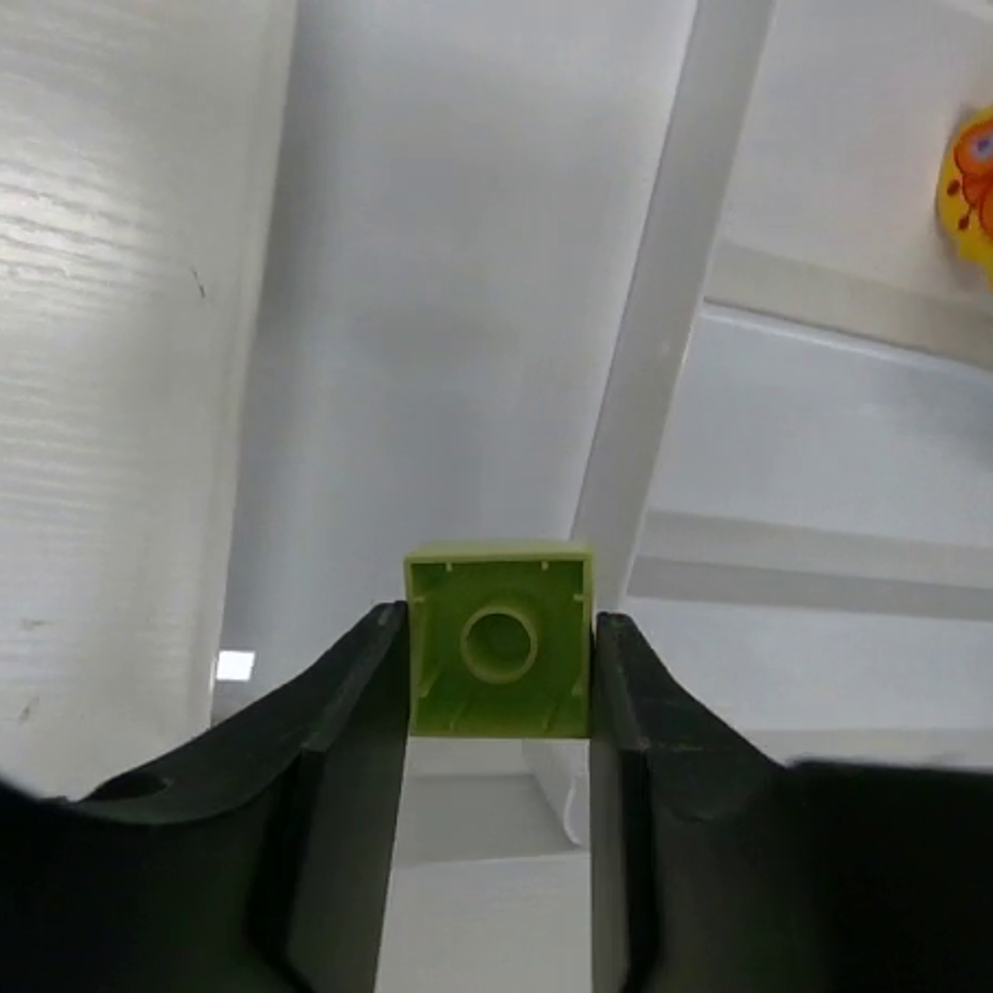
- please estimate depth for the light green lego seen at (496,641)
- About 0.150 m
